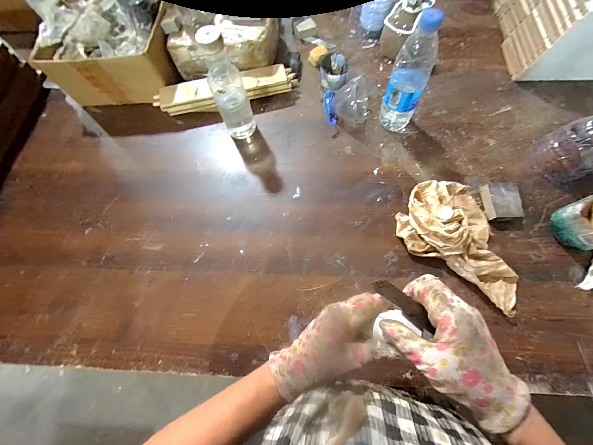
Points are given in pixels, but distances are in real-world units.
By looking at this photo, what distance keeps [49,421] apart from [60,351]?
1.064 meters

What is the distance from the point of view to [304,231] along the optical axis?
0.494m

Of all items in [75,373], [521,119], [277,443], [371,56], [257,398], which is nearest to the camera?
[277,443]

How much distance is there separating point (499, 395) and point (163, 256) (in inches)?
20.47

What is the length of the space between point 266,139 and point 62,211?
17.95 inches

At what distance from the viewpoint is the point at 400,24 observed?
559mm

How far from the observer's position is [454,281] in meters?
0.446

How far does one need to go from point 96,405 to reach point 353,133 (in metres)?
1.516

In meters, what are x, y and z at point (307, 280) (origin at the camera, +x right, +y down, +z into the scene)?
(0.021, 0.107, 0.460)

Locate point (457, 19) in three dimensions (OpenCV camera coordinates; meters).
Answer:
(0.417, -0.527, 0.654)

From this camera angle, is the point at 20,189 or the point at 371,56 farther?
the point at 371,56

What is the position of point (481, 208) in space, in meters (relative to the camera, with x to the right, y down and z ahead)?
(0.360, -0.028, 0.491)

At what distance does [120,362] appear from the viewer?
434 millimetres

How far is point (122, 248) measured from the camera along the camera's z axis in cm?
49.6

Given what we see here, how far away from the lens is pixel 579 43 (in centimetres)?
48.5

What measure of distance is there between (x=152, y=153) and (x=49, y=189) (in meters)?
0.223

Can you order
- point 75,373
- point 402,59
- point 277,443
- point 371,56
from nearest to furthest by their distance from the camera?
point 277,443 < point 402,59 < point 371,56 < point 75,373

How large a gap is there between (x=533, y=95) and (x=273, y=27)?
1.989ft

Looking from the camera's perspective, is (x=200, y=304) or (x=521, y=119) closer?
(x=200, y=304)

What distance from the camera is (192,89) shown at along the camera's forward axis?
1.833 ft

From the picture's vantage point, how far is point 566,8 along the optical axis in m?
0.476

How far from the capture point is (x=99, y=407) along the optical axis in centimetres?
110.5

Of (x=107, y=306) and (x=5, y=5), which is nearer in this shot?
(x=107, y=306)
